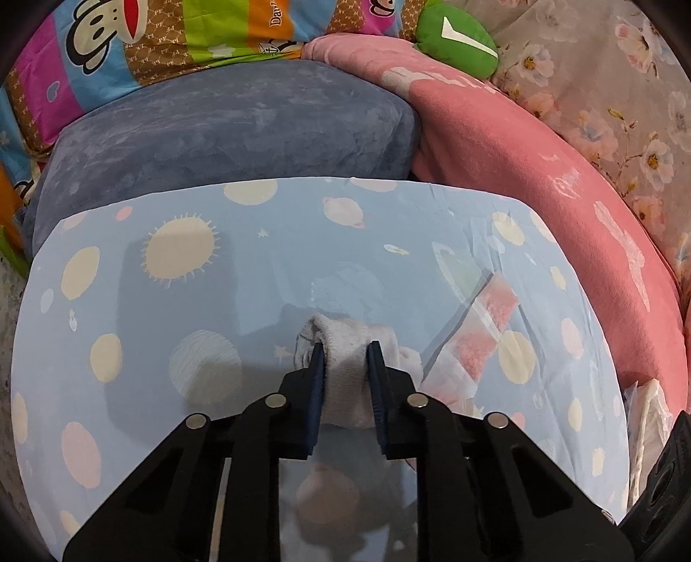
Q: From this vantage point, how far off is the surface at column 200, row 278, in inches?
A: 6.5 inches.
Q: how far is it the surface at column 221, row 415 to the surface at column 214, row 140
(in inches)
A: 12.0 inches.
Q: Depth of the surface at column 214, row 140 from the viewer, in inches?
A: 10.6 inches.
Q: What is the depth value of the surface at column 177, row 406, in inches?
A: 4.7 inches.
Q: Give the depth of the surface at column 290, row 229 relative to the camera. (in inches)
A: 7.9 inches.
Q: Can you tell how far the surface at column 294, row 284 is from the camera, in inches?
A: 6.9 inches.
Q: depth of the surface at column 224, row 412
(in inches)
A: 4.9 inches.
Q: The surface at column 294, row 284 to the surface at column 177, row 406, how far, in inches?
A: 4.4 inches.
